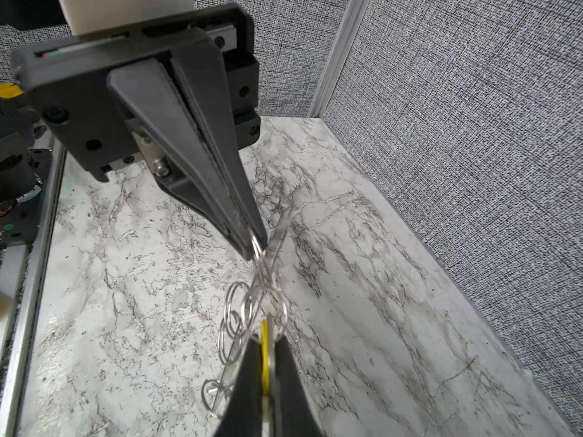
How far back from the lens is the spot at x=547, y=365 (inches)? About 19.1 inches
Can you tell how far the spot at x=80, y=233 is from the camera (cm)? About 36.0 centimeters
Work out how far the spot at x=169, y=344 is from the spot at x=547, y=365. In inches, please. About 25.2 inches
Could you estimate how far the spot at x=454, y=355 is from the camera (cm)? About 44.9 centimeters
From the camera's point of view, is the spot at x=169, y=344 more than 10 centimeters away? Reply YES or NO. YES
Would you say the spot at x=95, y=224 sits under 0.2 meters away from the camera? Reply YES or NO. NO
